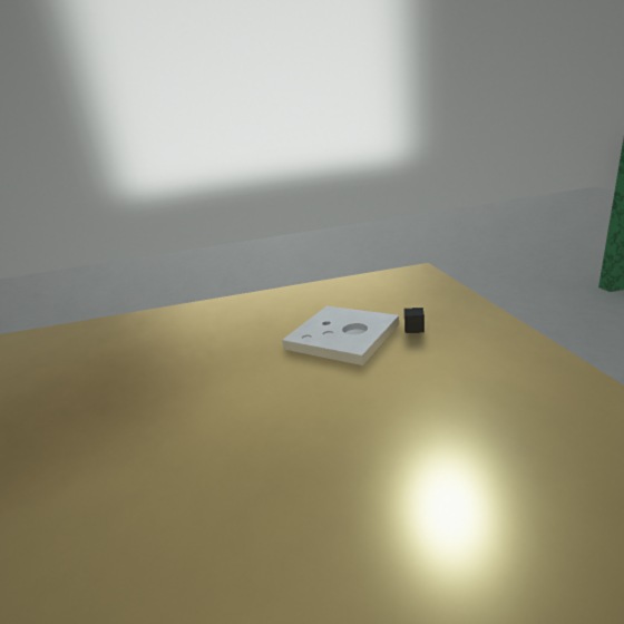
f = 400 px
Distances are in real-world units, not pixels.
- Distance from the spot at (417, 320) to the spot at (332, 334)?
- approximately 13.6 cm
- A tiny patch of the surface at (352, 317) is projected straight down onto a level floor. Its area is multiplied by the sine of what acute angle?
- approximately 90 degrees
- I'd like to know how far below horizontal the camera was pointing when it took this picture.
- approximately 23 degrees
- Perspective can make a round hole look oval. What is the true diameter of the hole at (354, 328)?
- approximately 4.2 cm
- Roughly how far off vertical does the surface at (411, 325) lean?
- approximately 0 degrees
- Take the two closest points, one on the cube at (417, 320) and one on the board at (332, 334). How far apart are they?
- approximately 0.9 cm
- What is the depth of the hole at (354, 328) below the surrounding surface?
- approximately 1.1 cm
